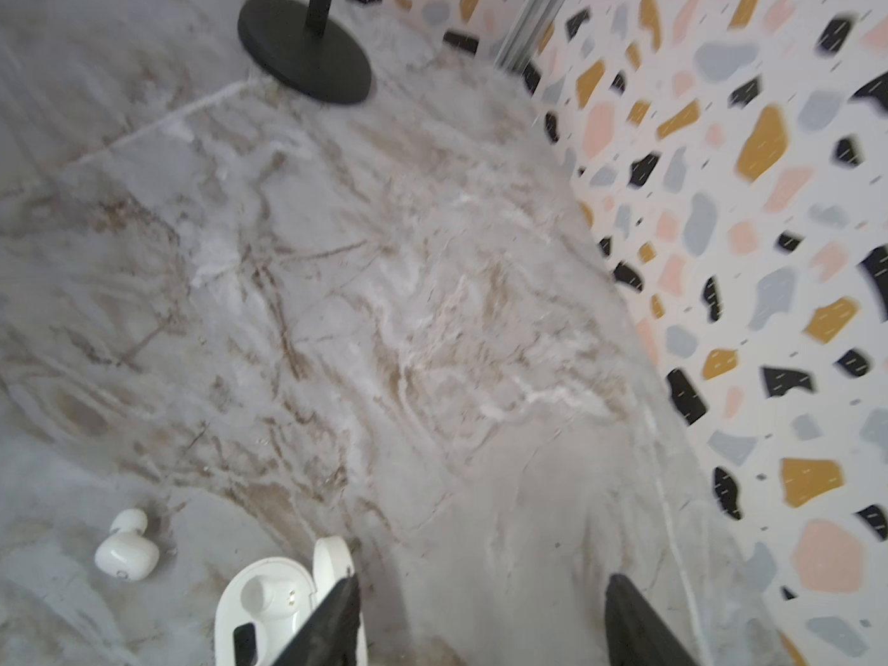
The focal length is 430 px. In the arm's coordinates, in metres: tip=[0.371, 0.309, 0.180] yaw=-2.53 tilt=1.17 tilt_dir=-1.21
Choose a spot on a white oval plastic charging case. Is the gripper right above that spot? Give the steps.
White oval plastic charging case: at (271, 599)
Going straight down, the gripper lands at: (308, 649)
Offset right in the image ≈ -0.024 m
Offset up in the image ≈ 0.016 m
Image right, in the arm's axes = (cos(yaw), sin(yaw)) = (cos(-2.53), sin(-2.53)) = (-0.819, -0.574)
Image up, in the arm's axes = (-sin(yaw), cos(yaw)) = (0.574, -0.819)
Move = offset right * image right + offset up * image up = -0.024 * (-0.819, -0.574) + 0.016 * (0.574, -0.819) = (0.029, 0.001) m
New position = tip + move = (0.371, 0.309) + (0.029, 0.001) = (0.400, 0.310) m
Length of the move = sqrt(0.029^2 + 0.001^2) = 0.029 m
Lined up (within 0.02 m)? 0.029 >= 0.02, so no
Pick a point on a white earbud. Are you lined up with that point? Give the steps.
White earbud: at (127, 556)
Going straight down, the gripper lands at: (308, 649)
Offset right in the image ≈ -0.082 m
Offset up in the image ≈ 0.027 m
Image right, in the arm's axes = (cos(yaw), sin(yaw)) = (cos(-2.53), sin(-2.53)) = (-0.819, -0.574)
Image up, in the arm's axes = (-sin(yaw), cos(yaw)) = (0.574, -0.819)
Move = offset right * image right + offset up * image up = -0.082 * (-0.819, -0.574) + 0.027 * (0.574, -0.819) = (0.083, 0.025) m
New position = tip + move = (0.371, 0.309) + (0.083, 0.025) = (0.454, 0.334) m
Length of the move = sqrt(0.083^2 + 0.025^2) = 0.087 m
Lined up (within 0.02 m)? 0.087 >= 0.02, so no
